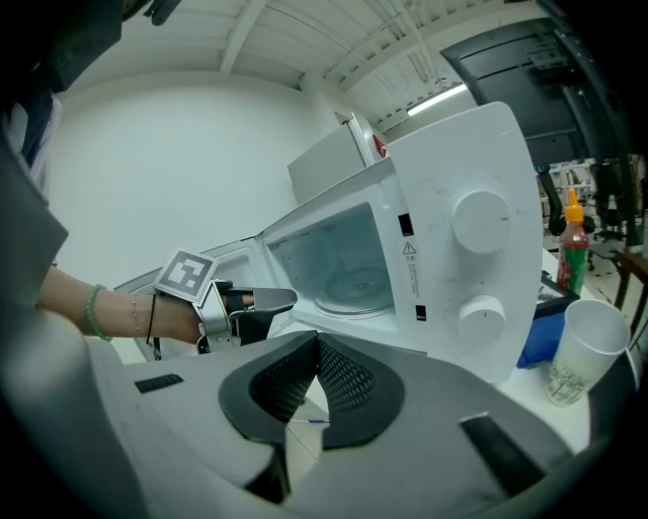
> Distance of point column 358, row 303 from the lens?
Depth: 0.307 m.
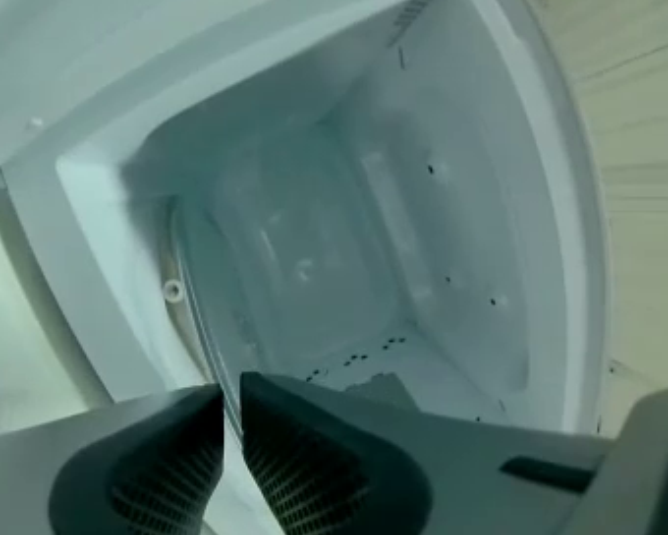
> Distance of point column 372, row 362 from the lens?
Depth: 0.338 m.
